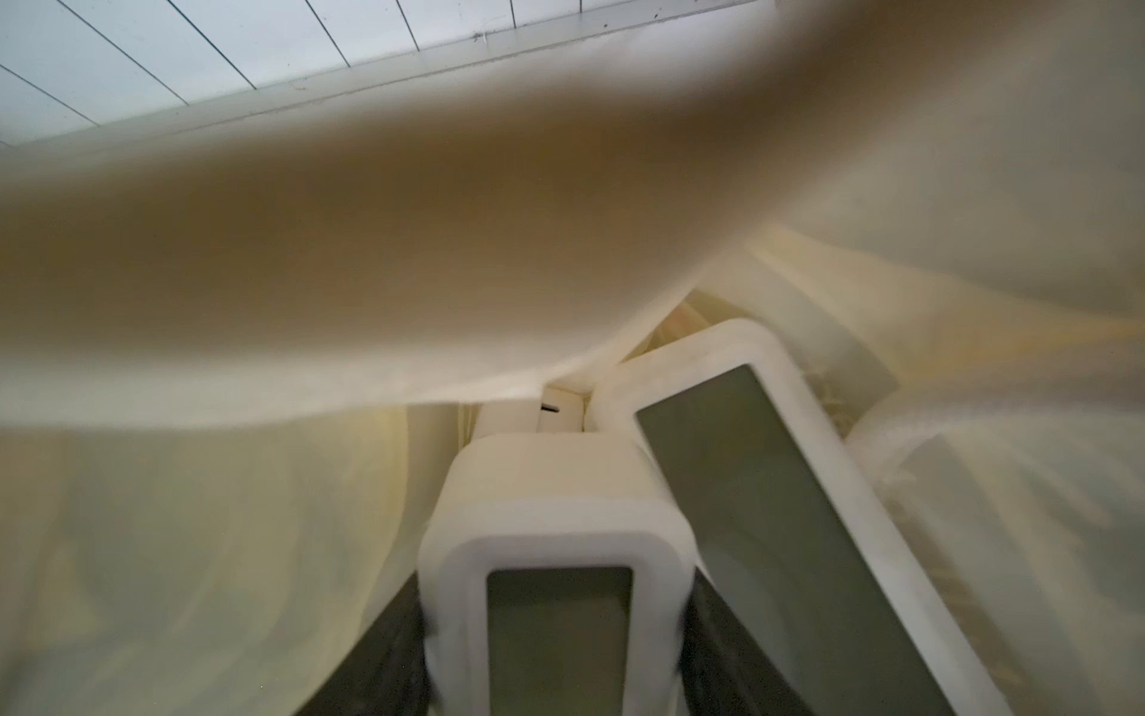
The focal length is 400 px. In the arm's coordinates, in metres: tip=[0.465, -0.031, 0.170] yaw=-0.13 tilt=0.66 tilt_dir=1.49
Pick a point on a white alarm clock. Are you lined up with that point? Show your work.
White alarm clock: at (551, 514)
Spot straight below the gripper: (571, 498)
Gap right in the picture: about 0.000 m
Gap up in the picture: about 0.019 m, after correcting for the viewing angle (in raw pixels, the point is below the landing spot)
Picture right, in the arm's axes = (cos(yaw), sin(yaw)) = (cos(-0.13), sin(-0.13)) = (0.992, -0.130)
Picture up, in the arm's axes = (-sin(yaw), cos(yaw)) = (0.130, 0.992)
Move = gap right * picture right + gap up * picture up = 0.000 * (0.992, -0.130) + 0.019 * (0.130, 0.992) = (0.002, 0.019) m
Goal = tip + move = (0.465, -0.031) + (0.002, 0.019) = (0.467, -0.012) m
Distance to move = sqrt(0.002^2 + 0.019^2) = 0.019 m
Lined up (within 0.02 m)? 0.019 < 0.02, so yes
